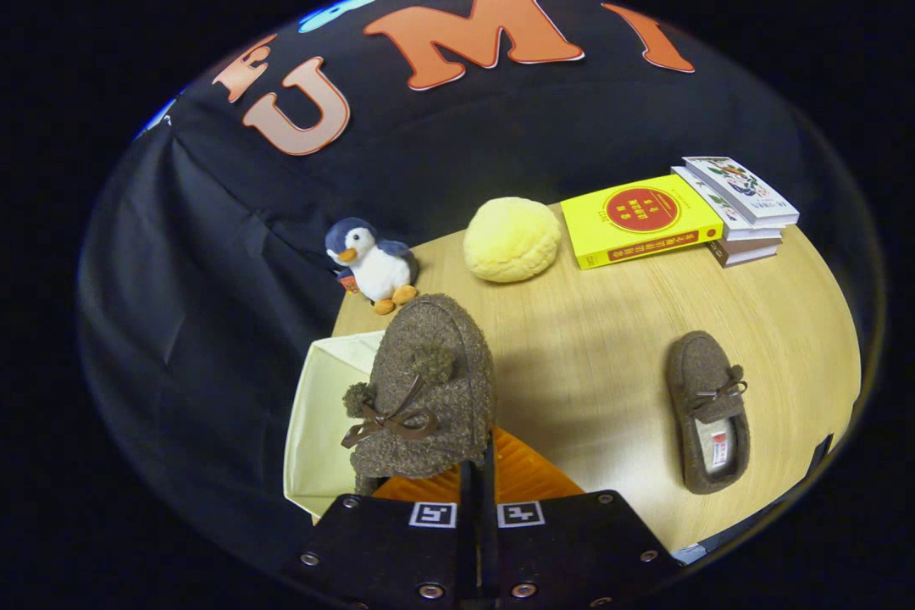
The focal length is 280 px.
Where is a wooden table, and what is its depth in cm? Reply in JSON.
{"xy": [598, 339], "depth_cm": 36.3}
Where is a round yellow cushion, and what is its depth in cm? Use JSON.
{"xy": [512, 239], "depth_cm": 39.1}
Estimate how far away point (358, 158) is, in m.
0.514
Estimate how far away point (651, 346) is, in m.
0.323
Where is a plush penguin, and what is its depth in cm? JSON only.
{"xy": [371, 264], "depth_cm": 48.6}
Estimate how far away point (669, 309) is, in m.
0.337
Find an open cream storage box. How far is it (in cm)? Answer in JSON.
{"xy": [323, 415], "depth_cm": 30.9}
